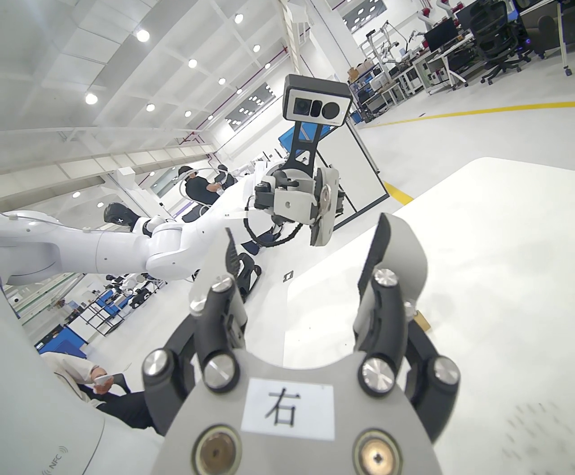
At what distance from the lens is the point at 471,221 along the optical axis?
36.6 cm

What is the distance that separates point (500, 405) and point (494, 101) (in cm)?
358.7

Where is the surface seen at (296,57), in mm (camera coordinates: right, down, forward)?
(131, -4812, 5809)

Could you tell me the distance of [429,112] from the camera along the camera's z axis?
3714 mm

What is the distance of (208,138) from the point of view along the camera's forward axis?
6549 mm

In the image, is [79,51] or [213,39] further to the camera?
[213,39]

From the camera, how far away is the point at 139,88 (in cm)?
402.5

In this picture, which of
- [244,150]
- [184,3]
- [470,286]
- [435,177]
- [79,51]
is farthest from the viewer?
[244,150]

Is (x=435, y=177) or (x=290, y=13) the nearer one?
(x=435, y=177)

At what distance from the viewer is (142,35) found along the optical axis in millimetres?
3037

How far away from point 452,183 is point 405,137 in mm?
3654

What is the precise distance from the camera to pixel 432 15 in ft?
15.337

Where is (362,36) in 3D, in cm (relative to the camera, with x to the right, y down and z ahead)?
(200.2, -541.6, 569.2)

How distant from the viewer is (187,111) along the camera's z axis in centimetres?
576.5

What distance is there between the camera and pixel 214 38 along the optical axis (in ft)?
14.086

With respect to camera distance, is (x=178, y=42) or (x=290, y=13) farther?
(x=290, y=13)

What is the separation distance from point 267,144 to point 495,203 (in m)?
6.368

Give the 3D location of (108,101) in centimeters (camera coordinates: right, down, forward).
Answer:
(-351.4, -241.7, 373.2)

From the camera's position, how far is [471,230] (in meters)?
0.354

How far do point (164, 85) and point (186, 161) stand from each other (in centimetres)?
218.1

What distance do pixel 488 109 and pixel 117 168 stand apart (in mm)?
6762

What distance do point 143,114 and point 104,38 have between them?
2.110 meters

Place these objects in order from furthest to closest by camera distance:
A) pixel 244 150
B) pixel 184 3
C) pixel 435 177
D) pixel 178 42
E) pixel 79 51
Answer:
1. pixel 244 150
2. pixel 178 42
3. pixel 184 3
4. pixel 79 51
5. pixel 435 177
